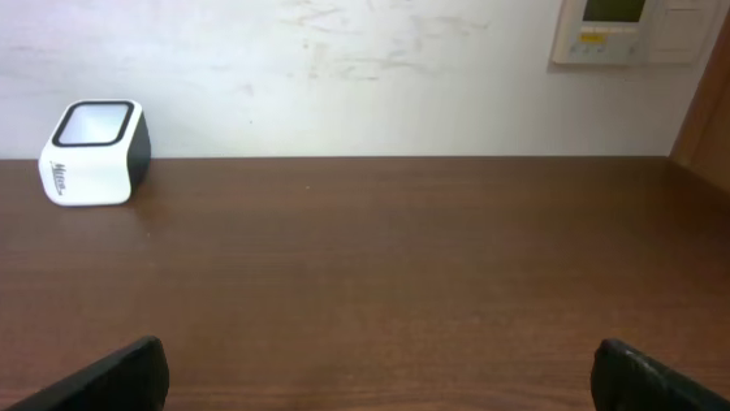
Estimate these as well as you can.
Input: Range to pixel (x=137, y=353)?
Output: ~86 millimetres
Input: Range to pixel (x=547, y=0)?
Output: ~546 millimetres
Input: Range to pixel (x=428, y=320)?
Output: ~341 millimetres
Input: Range to pixel (x=583, y=86)?
Output: ~610 millimetres
Input: Range to pixel (x=44, y=394)?
Output: ~69 millimetres
Input: Range to pixel (x=20, y=13)?
Output: ~508 millimetres
